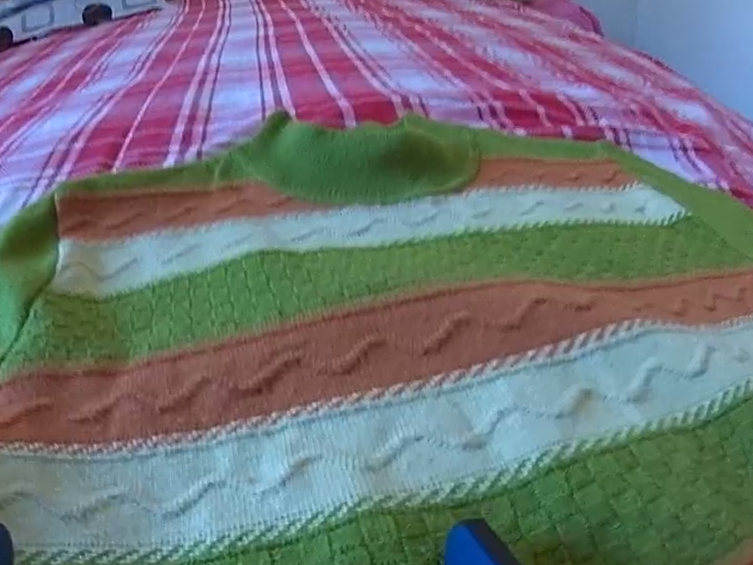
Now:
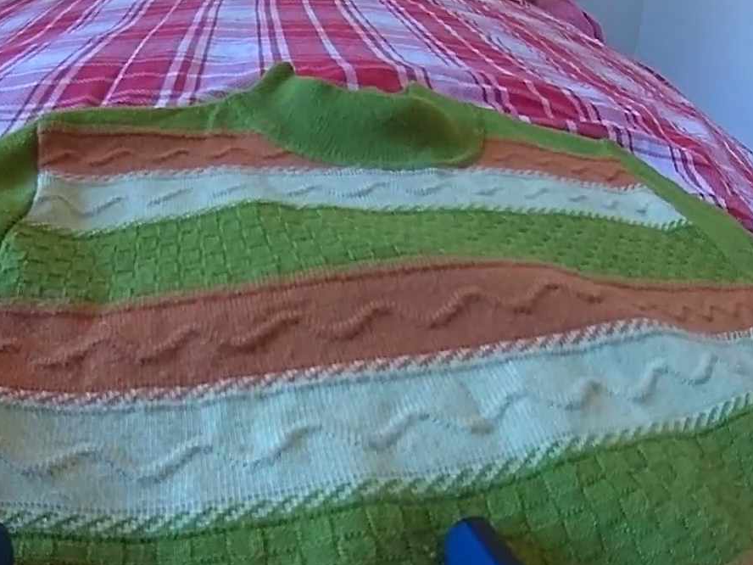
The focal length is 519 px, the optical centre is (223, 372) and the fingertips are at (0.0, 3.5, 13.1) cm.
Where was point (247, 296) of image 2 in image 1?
[252, 342]
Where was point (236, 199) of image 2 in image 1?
[242, 250]
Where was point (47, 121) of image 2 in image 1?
[63, 189]
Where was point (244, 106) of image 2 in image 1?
[247, 157]
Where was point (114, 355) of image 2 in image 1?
[135, 406]
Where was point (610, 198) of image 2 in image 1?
[607, 201]
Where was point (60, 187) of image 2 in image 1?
[81, 252]
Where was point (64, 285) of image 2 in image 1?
[89, 346]
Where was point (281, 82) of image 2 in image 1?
[280, 130]
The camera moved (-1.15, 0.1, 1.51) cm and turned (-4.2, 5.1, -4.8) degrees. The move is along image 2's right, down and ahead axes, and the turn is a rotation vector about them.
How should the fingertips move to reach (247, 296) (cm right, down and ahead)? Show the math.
Match in image 1: (252, 342)
Lens distortion: small
With the camera's turn undone = (252, 342) rotated by (4.2, -5.1, 4.8) degrees = (210, 304)
Shift in x = 210 - 247 = -37 px
Pixels from centre = 210 - 223 = -13 px
Depth = (focal length * move right - pixels from centre * move ahead) / shift = (519 * (-1.15) - (-13) * 1.51) / (-37) = (-596.85 - (-19.63)) / (-37) = -577.22 / (-37) = 15.6 cm
Right of the camera = (x - centre x) * depth / focal length = (247 - 223) * 15.6 / 519 = 0.7 cm
Down from the camera = (y - centre y) * depth / focal length = (296 - 372) * 15.6 / 519 = -2.3 cm
From the fingertips = (right, down, depth) - fingertips = (0.7, -2.3, 15.6) - (0.0, 3.5, 13.1) = (0.7, -5.8, 2.5) cm
Would closing now pinch that exact spot? no
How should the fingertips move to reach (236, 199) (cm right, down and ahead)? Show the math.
Match in image 1: (242, 250)
Lens distortion: small
With the camera's turn undone = (242, 250) rotated by (4.2, -5.1, 4.8) degrees = (208, 209)
Shift in x = 208 - 236 = -28 px
Pixels from centre = 208 - 223 = -15 px
Depth = (focal length * move right - pixels from centre * move ahead) / shift = (519 * (-1.15) - (-15) * 1.51) / (-28) = (-596.85 - (-22.65)) / (-28) = -574.2 / (-28) = 20.5 cm
Right of the camera: about 0.5 cm
Down from the camera: about -7.1 cm
From the fingertips = (right, down, depth) - fingertips = (0.5, -7.1, 20.5) - (0.0, 3.5, 13.1) = (0.5, -10.6, 7.4) cm
Would closing now pinch that exact spot? no
